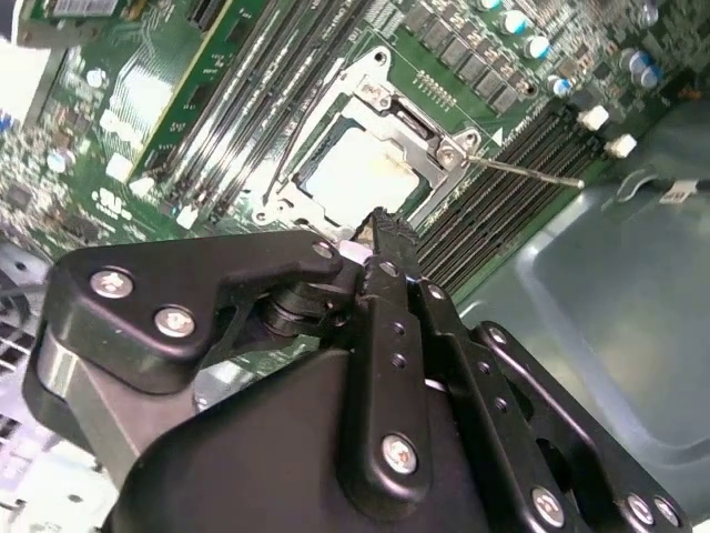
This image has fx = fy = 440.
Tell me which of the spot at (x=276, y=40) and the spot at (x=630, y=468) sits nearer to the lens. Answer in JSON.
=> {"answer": "spot at (x=630, y=468)"}
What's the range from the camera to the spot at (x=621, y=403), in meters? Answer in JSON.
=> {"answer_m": 0.149}
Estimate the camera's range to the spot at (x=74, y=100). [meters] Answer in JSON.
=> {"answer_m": 0.196}
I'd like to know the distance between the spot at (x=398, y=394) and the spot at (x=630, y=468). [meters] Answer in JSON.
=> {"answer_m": 0.055}
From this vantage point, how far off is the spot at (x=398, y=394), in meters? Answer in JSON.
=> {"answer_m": 0.074}
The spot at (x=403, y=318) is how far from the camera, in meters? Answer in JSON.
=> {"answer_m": 0.097}
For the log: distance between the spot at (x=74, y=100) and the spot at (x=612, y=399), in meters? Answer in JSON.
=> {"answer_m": 0.251}
